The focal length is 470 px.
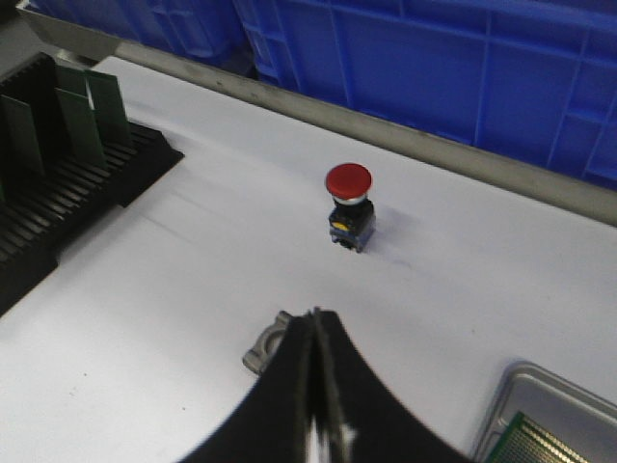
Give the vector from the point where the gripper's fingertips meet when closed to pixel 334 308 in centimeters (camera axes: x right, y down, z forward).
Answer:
(2.1, 4.2, 28.4)

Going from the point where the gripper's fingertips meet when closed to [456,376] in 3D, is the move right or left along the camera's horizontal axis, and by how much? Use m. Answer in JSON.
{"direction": "right", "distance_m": 0.108}

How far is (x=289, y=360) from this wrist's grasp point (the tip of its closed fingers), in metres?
0.028

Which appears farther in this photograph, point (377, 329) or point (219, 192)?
point (219, 192)

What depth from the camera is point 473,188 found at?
1.519 ft

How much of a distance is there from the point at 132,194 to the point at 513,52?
0.388 m

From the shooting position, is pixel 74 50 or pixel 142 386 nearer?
pixel 142 386

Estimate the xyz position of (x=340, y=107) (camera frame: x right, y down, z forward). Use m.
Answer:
(0.038, -0.121, 0.511)

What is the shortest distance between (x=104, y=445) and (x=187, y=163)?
29.9 cm

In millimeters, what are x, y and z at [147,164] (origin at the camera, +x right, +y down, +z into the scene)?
(-173, -61, 519)

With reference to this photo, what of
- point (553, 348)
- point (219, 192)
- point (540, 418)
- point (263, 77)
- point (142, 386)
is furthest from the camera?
point (263, 77)

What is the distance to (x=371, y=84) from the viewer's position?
1.531 feet

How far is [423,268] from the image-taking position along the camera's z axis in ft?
1.358

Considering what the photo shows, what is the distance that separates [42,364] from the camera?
1.316 feet

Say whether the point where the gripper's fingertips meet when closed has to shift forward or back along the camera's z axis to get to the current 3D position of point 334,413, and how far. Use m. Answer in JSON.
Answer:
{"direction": "back", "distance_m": 0.043}

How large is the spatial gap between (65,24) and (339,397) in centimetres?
82.2

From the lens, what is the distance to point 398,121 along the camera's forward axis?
1.601 ft

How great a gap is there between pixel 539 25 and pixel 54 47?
80.0 cm

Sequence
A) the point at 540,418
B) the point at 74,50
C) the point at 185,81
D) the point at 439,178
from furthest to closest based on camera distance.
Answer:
the point at 74,50
the point at 185,81
the point at 439,178
the point at 540,418

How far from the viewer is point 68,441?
1.170 ft

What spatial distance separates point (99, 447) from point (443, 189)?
366mm

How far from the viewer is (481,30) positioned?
13.82 inches

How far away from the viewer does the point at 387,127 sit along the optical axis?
1.612ft

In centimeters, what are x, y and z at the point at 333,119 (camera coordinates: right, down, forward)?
(3.1, -11.3, 53.0)

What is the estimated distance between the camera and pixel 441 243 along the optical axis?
42.9cm

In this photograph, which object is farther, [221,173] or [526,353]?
[221,173]

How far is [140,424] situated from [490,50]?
385 mm
